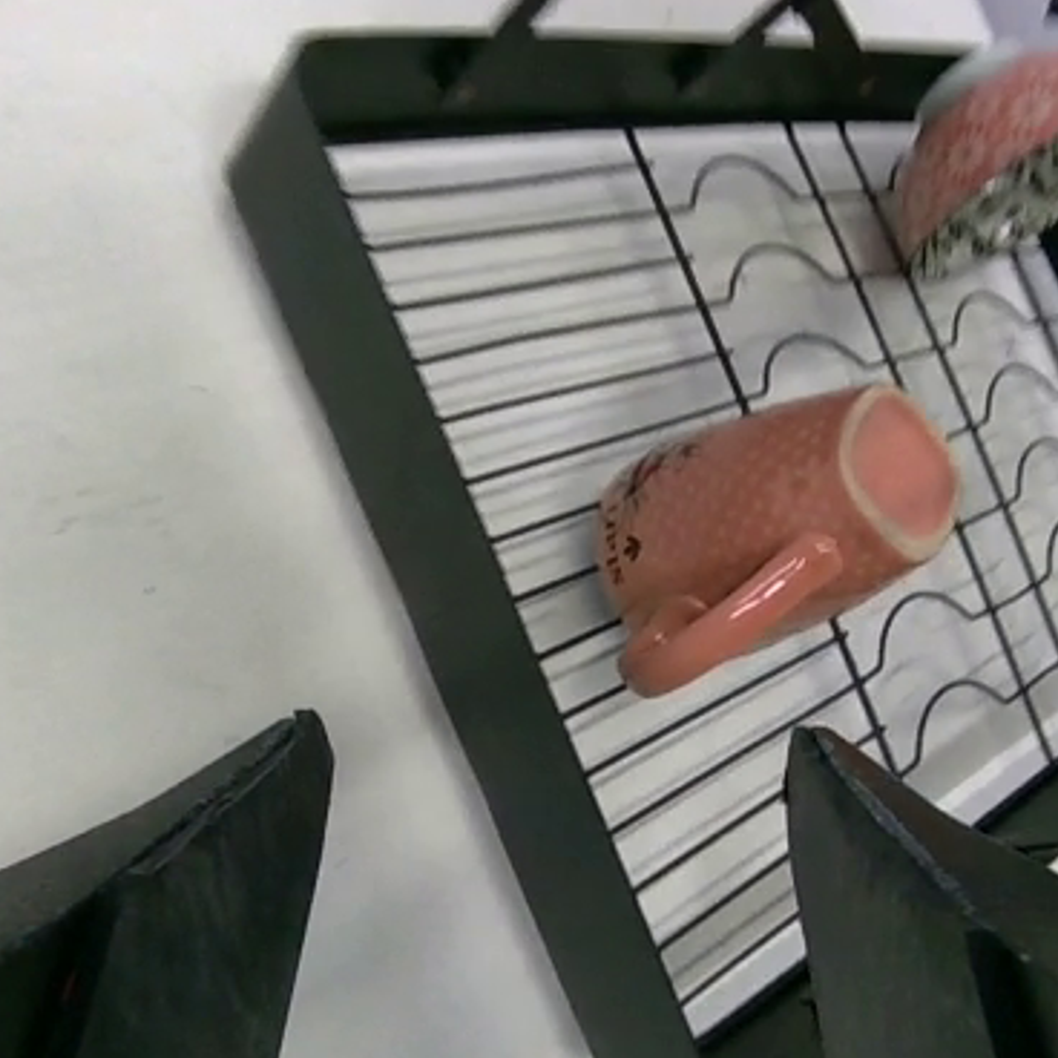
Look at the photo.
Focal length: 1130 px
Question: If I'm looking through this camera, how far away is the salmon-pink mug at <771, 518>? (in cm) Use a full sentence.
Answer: The salmon-pink mug at <771, 518> sits 27.7 centimetres from the camera.

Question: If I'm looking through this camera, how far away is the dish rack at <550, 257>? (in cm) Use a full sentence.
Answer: The dish rack at <550, 257> sits 36.3 centimetres from the camera.

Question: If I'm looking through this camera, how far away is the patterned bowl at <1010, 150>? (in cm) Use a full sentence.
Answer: The patterned bowl at <1010, 150> sits 41.2 centimetres from the camera.

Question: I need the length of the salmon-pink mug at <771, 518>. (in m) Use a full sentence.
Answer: The longest side of the salmon-pink mug at <771, 518> is approximately 0.098 metres.

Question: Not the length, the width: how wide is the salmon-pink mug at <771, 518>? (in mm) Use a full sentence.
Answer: To fit around the salmon-pink mug at <771, 518>, the fingers should spread 57 millimetres.

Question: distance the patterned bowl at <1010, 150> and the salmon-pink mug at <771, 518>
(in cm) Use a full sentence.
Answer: The vector from the patterned bowl at <1010, 150> to the salmon-pink mug at <771, 518> has a length of 22.8 centimetres.

